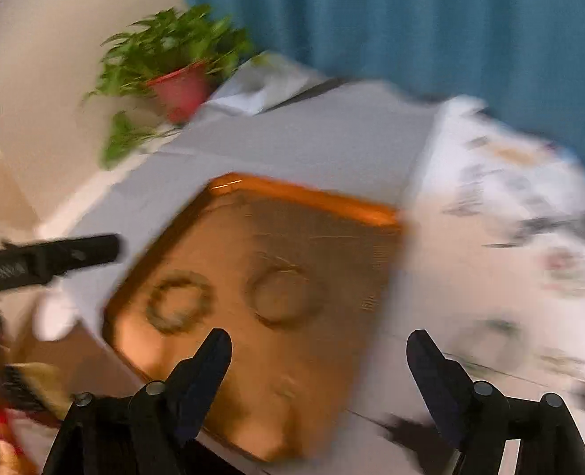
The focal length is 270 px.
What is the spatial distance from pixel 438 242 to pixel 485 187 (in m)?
0.130

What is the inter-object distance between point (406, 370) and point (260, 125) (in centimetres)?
45.5

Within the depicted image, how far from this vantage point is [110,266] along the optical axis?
0.939 ft

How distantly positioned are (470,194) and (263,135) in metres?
0.331

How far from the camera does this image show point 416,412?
0.455 ft

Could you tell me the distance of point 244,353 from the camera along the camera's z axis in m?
0.191

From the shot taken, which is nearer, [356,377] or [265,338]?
[356,377]

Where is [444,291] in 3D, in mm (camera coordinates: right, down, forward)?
(124, 43, 196)

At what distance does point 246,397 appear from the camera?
16.7 cm

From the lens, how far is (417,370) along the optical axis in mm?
86

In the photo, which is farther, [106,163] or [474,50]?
[106,163]

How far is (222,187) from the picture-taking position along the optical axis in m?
0.336

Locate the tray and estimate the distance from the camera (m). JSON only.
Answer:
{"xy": [299, 233], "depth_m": 0.267}

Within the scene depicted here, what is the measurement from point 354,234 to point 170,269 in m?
0.190

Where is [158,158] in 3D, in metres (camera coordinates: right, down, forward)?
(-0.260, -0.154, 0.470)

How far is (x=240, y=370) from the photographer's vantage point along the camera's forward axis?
18.2 cm

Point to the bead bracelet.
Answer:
(179, 300)

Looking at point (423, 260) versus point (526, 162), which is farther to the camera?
point (526, 162)

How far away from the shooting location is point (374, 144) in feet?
1.210
